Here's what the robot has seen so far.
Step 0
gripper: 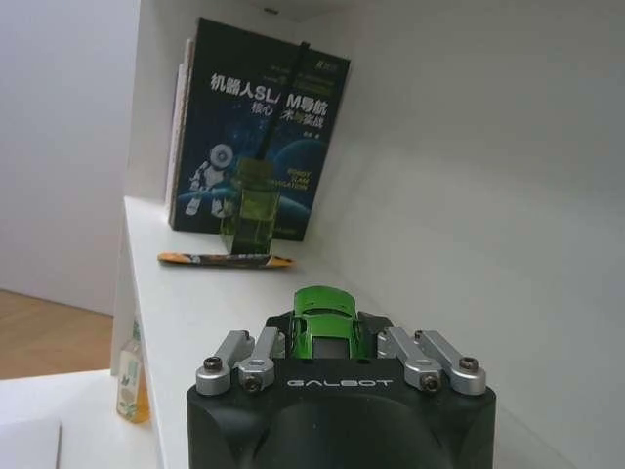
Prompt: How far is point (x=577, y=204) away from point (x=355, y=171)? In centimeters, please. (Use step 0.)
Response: 25.6

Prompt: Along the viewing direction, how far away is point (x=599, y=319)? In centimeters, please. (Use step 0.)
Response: 23.3

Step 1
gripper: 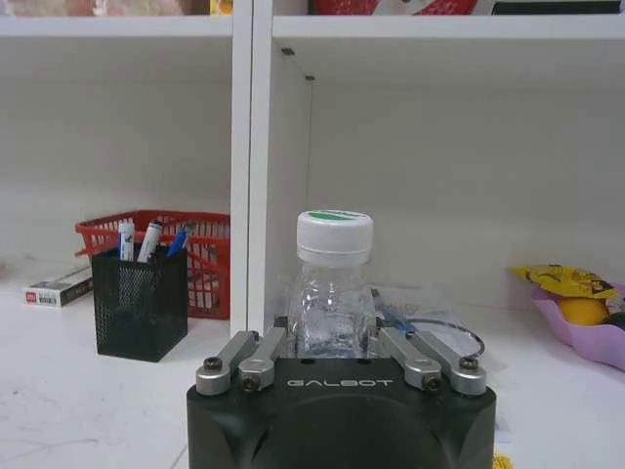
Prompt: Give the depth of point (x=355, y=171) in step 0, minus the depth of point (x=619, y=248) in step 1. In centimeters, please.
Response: -9.0

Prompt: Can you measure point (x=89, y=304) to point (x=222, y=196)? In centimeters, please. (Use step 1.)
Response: 25.6

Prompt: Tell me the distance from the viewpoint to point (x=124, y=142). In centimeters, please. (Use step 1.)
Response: 65.2

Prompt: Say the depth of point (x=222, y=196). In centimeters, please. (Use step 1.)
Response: 64.2

